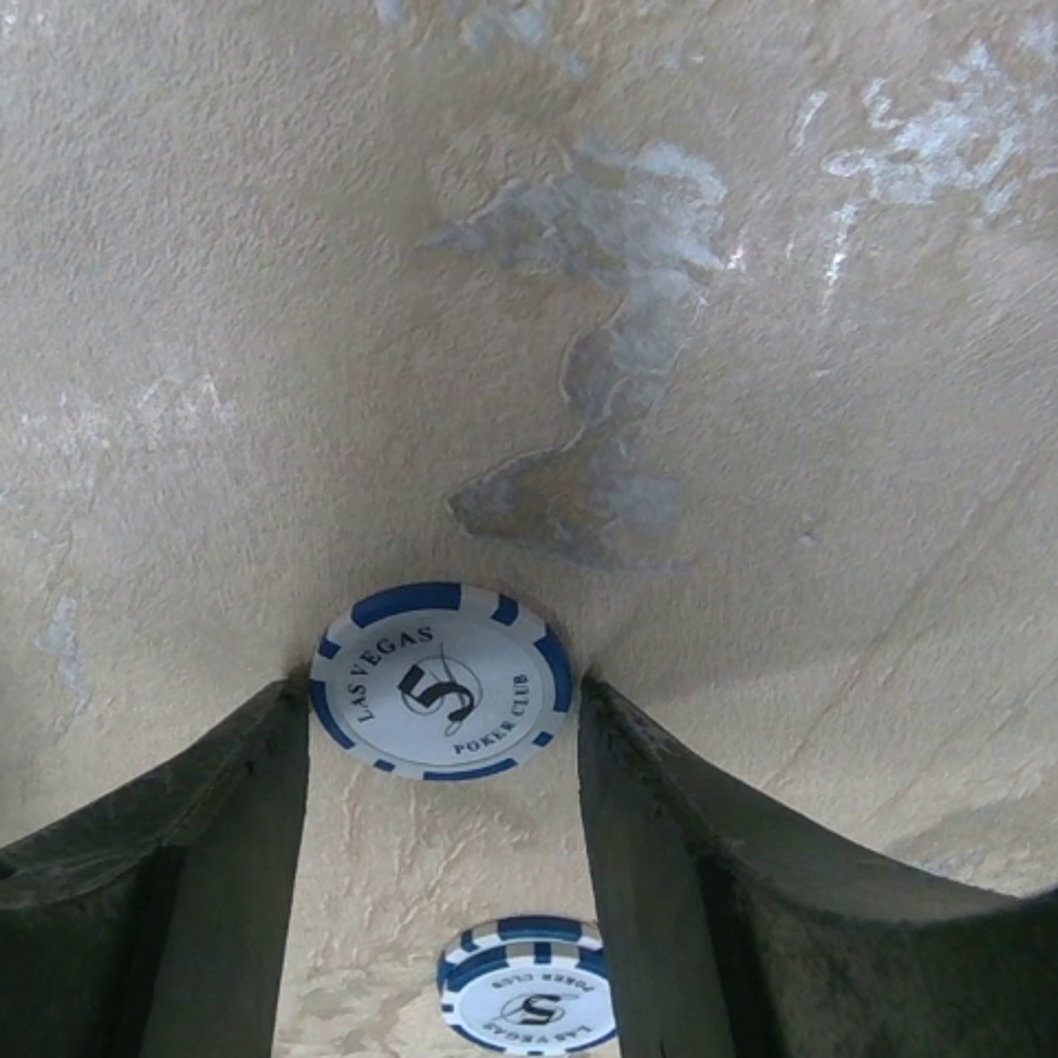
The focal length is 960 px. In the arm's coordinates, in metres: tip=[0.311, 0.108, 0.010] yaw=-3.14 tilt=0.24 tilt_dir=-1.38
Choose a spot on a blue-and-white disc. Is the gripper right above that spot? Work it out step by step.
Blue-and-white disc: pixel (439, 662)
Going straight down, the gripper lands at: (442, 710)
Gap right in the image ≈ -0.001 m
Gap up in the image ≈ 0.010 m
Image right, in the arm's axes = (cos(yaw), sin(yaw)) = (cos(-3.14), sin(-3.14)) = (-1.000, -0.002)
Image up, in the arm's axes = (-sin(yaw), cos(yaw)) = (0.002, -1.000)
Move = gap right · image right + gap up · image up = -0.001 · (-1.000, -0.002) + 0.010 · (0.002, -1.000) = (0.001, -0.010) m
Goal = tip + move = (0.311, 0.108) + (0.001, -0.010) = (0.312, 0.098) m
Distance to move = √(0.001² + (-0.010)²) = 0.010 m
Lined up (within 0.02 m)? 0.010 < 0.02, so yes
